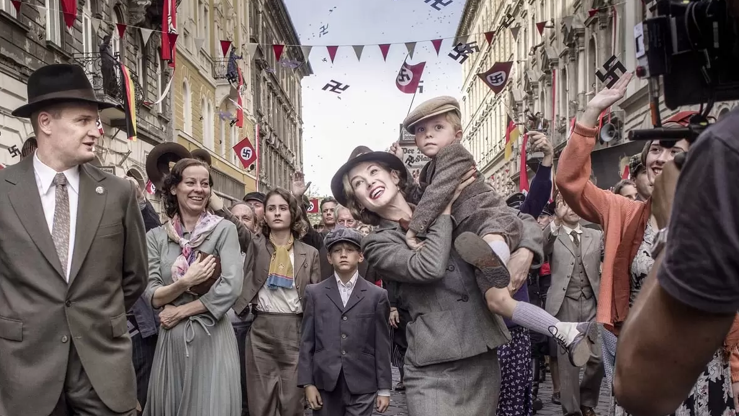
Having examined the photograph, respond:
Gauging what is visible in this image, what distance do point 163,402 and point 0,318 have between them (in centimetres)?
173

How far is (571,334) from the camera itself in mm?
3142

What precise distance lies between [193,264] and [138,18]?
19.5m

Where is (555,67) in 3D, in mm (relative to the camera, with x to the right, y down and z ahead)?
(8463, -6390, 32154)

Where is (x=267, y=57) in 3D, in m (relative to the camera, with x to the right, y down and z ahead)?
(-7.12, -10.52, 49.16)

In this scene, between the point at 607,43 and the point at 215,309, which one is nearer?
the point at 215,309

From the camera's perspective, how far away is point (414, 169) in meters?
18.1

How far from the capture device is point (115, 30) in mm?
20453

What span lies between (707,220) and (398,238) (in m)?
2.39

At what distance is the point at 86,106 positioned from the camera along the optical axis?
363 cm

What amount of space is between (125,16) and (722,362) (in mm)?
21426

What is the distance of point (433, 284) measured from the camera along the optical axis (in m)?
3.37

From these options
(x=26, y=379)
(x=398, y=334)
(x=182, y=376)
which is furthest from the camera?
(x=398, y=334)

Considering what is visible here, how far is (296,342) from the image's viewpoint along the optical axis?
6.15 metres

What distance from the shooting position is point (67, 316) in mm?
3296

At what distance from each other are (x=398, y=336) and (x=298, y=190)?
78.4 inches

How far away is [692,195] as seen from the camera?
1150 millimetres

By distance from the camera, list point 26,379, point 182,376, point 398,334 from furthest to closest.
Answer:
point 398,334 > point 182,376 > point 26,379

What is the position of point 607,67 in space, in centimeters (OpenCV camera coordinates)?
(425, -250, 1263)

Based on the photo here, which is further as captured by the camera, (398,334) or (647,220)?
(398,334)

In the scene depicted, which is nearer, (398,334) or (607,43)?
(398,334)

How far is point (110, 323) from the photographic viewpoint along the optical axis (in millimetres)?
3455

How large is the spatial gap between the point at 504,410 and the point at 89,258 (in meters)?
3.33
